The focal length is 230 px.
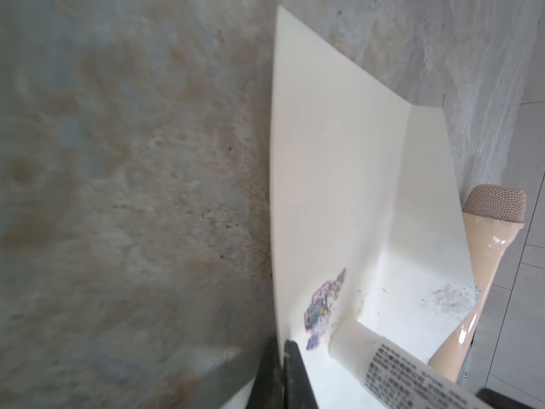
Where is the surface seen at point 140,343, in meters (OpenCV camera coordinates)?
(-0.036, 0.036, 0.061)

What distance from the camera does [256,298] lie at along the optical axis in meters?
0.08

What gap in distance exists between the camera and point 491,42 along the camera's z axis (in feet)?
0.69

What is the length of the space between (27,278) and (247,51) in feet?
0.24

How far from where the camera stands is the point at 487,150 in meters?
0.28

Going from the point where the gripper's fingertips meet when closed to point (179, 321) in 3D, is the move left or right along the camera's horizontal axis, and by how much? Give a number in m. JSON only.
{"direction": "left", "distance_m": 0.028}

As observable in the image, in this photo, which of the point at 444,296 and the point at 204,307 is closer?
the point at 204,307

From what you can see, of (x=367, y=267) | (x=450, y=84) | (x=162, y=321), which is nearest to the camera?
(x=162, y=321)

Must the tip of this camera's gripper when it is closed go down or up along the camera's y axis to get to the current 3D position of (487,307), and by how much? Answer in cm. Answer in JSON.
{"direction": "down", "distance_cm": 16.1}

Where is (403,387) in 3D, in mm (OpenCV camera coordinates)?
(56, 73, 93)

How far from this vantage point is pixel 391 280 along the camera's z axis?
14.6cm

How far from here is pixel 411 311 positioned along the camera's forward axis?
0.14 meters

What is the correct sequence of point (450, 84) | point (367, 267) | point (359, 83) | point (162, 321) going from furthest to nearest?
point (450, 84) > point (367, 267) > point (359, 83) > point (162, 321)

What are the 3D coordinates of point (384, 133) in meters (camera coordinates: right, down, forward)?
(0.058, -0.034, 0.119)

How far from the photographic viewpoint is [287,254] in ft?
0.29

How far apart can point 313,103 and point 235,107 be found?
0.03 m

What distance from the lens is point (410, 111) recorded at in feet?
0.44

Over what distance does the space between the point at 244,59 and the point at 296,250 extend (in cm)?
6.4

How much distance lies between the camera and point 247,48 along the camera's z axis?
0.07 metres

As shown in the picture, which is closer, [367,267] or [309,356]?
[309,356]

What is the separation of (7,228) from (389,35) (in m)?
0.15

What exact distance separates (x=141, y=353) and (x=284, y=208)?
0.06 m

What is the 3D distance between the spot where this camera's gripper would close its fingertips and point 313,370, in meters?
0.04

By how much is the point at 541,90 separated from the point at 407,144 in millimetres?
477

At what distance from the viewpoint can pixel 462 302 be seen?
0.450 ft

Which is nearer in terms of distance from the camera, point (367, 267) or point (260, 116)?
point (260, 116)

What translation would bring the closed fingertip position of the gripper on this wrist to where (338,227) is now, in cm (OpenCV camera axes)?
(3.1, -4.6, 1.5)
